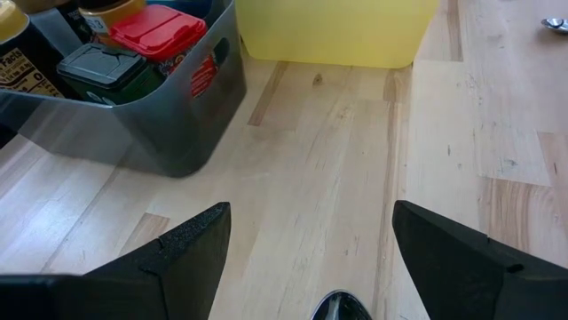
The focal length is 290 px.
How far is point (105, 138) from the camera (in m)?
0.193
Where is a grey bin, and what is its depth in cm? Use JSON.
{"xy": [154, 134], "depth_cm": 18.1}
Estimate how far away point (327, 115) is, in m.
0.242
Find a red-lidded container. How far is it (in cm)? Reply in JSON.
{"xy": [161, 32], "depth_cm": 18.7}
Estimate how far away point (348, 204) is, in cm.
19.0
